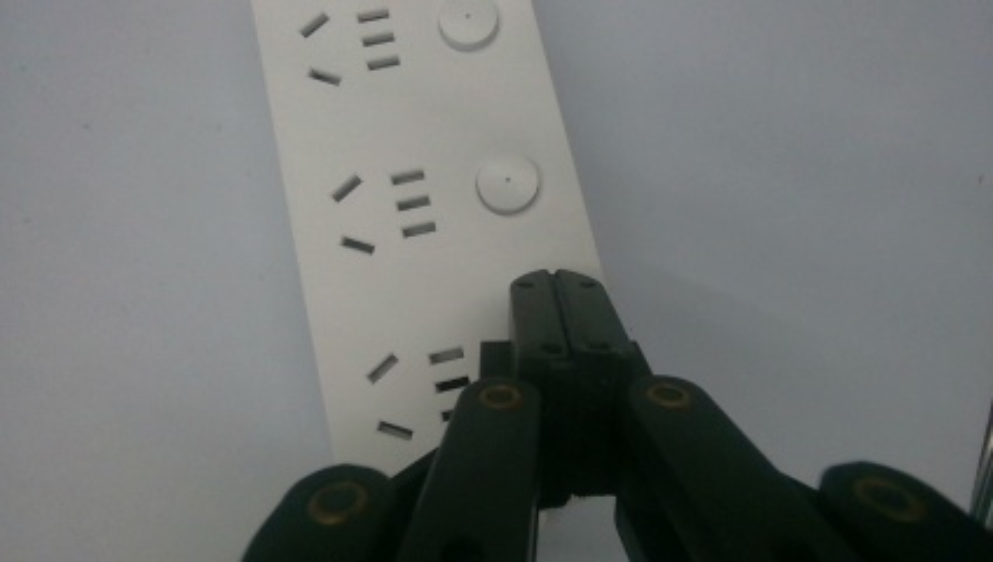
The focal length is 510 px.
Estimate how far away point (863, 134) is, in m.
0.16
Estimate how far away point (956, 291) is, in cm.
15.2
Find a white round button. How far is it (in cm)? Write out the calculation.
Pixel: (509, 181)
Edge pixels: (478, 186), (539, 186)
Apparent size = 539 - 478 = 61 px
Physical size ≈ 1.4 cm
Depth = focal length × physical size / apparent size = 510 × 1.4 / 61 = 11.7 cm
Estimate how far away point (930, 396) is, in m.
0.15
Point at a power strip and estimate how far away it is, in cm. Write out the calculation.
Pixel: (432, 183)
Edge pixels: (297, 241), (580, 189)
Apparent size = √((580 - 297)² + (241 - 189)²) = 288 px
Physical size ≈ 6.6 cm
Depth = focal length × physical size / apparent size = 510 × 6.6 / 288 = 11.7 cm
